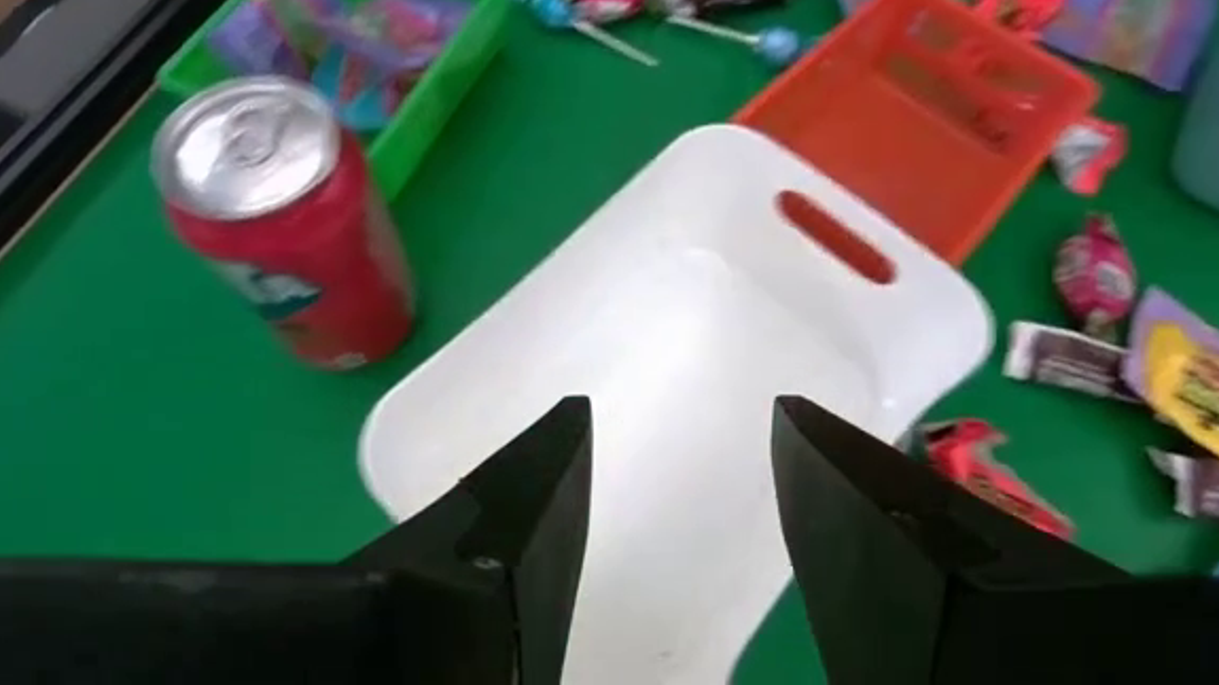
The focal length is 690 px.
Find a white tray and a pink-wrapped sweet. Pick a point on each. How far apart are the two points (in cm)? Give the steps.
White tray: at (690, 312), depth ≈ 32.3 cm
Pink-wrapped sweet: at (1094, 272), depth ≈ 32.8 cm
Gap across the image ≈ 19.7 cm
Depth gap = 32.8 - 32.3 = 0.5 cm
Total distance = √(gap across the image² + depth gap²) = √(19.7² + 0.5²) = 19.7 cm
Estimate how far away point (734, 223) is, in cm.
31.0
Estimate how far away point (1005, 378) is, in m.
0.321
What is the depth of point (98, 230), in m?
0.335
